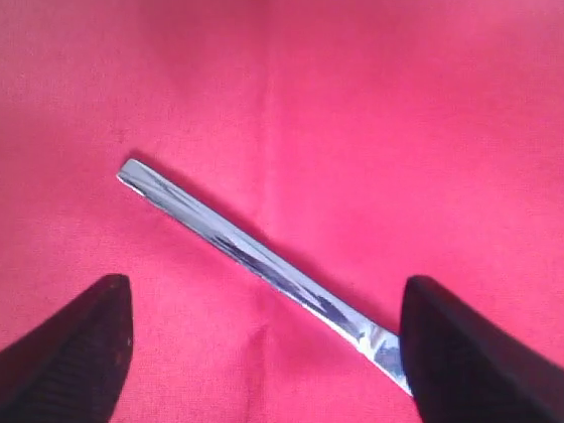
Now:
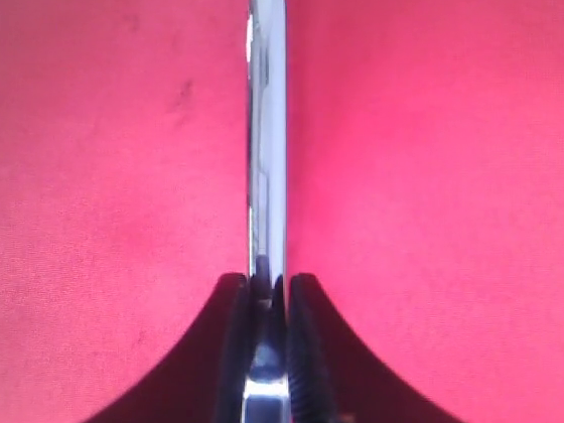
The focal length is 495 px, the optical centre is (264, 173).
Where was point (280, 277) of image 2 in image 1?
moved
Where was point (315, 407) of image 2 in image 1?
on the gripper
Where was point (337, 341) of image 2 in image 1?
on the gripper
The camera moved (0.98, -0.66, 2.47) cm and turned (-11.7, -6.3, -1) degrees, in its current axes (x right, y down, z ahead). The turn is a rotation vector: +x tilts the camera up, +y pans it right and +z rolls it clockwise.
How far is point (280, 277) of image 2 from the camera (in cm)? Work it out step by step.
Match in image 1: it moved, so can't triangulate
Depth ≈ 12.1 cm
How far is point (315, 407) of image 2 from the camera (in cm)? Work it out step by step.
Match in image 1: it moves with the camera, so can't triangulate
Depth ≈ 6.9 cm
